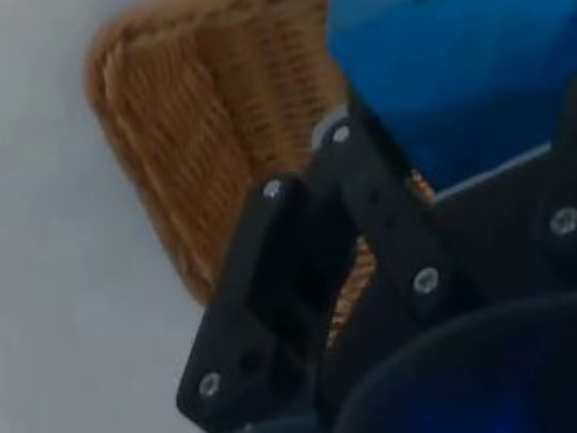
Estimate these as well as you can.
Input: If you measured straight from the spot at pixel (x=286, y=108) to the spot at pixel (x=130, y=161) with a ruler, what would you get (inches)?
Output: Approximately 3.0in.
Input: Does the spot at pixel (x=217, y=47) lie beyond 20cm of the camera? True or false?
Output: True
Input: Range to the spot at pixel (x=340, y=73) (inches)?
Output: That's 16.8in.
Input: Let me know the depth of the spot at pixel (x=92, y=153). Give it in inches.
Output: It's 19.0in away.
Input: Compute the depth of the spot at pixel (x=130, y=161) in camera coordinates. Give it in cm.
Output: Roughly 40.1cm from the viewpoint.
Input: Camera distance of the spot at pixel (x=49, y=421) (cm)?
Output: About 61.2cm from the camera.
